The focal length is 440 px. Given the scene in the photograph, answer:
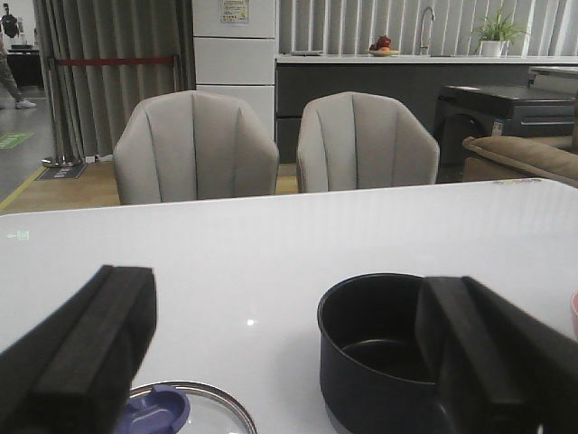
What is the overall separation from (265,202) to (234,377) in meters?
0.498

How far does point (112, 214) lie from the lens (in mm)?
848

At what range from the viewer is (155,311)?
0.363 feet

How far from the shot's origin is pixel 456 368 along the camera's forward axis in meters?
0.090

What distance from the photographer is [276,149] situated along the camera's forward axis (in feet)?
4.190

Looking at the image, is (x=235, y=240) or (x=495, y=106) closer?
(x=235, y=240)

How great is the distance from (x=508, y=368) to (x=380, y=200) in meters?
0.883

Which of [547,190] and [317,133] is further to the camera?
[317,133]

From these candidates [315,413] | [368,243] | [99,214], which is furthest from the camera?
[99,214]

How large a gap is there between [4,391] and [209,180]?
127.0 centimetres

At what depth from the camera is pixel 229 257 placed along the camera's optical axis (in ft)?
2.310

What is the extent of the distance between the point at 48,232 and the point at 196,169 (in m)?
0.586

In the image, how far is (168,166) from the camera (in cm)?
127.1

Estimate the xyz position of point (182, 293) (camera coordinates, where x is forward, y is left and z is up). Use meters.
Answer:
(0.606, 0.145, -0.128)

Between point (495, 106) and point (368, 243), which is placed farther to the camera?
point (495, 106)

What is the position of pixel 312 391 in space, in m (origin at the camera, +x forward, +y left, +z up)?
(0.445, -0.023, -0.191)

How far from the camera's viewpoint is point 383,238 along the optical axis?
780mm

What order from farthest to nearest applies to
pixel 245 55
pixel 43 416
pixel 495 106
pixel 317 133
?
pixel 245 55, pixel 495 106, pixel 317 133, pixel 43 416

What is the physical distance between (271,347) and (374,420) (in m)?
0.163

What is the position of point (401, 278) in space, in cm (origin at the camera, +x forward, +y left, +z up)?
(48.5, -12.2, -8.6)

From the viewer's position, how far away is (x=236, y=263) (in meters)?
0.686

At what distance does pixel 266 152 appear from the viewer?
126.9cm

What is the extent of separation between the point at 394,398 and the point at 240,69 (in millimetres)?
2568
